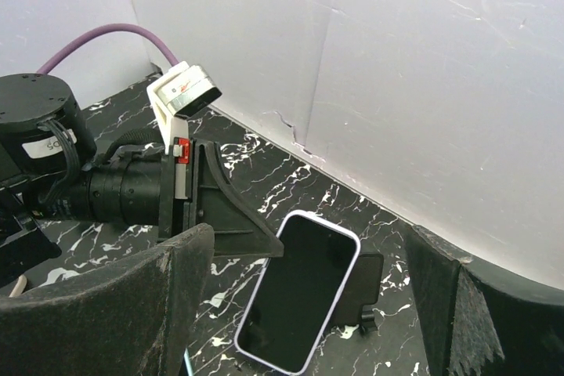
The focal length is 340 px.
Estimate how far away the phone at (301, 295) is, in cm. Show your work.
True span: about 7.6 cm
Endpoints: (259, 276), (333, 309)
Apparent span = sqrt((333 - 259)^2 + (309 - 276)^2) = 81 px
Depth = focal length * true span / apparent span = 340 * 7.6 / 81 = 31.9 cm
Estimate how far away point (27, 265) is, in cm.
24.9
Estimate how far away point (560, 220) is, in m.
0.407
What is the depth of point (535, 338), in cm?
6.2
